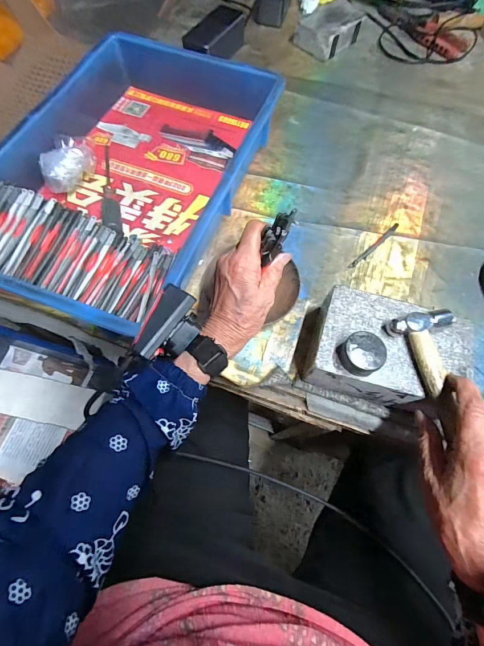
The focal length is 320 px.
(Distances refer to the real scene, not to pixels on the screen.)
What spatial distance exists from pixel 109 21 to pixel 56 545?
2.167 meters

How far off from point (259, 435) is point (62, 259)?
0.623 metres

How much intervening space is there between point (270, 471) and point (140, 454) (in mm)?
626

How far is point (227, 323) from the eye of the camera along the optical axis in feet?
0.970

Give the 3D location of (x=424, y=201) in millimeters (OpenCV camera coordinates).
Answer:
(266, -176, 465)

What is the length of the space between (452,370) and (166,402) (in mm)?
268

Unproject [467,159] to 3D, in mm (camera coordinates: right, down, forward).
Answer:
(363, -263, 513)

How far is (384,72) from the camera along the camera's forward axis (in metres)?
0.582

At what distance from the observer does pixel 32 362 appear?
0.595m

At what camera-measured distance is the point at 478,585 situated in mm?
222

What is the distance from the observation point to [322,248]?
1.435ft

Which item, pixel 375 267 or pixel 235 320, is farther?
pixel 375 267

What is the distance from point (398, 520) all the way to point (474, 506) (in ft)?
0.815

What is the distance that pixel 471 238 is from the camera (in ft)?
1.499

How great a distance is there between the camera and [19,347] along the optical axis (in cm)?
61.2

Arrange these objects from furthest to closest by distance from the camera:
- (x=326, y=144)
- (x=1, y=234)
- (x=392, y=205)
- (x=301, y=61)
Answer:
(x=301, y=61) > (x=326, y=144) > (x=392, y=205) > (x=1, y=234)

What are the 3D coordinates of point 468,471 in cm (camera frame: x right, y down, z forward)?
(16.2, 10.6, 23.3)

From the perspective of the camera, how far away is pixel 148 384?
26.6 cm

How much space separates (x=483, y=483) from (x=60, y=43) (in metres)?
1.151

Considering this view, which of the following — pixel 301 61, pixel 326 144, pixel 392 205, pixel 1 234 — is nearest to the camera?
pixel 1 234

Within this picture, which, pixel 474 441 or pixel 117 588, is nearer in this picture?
pixel 474 441

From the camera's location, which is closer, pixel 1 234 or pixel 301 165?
pixel 1 234

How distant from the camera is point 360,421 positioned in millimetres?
353
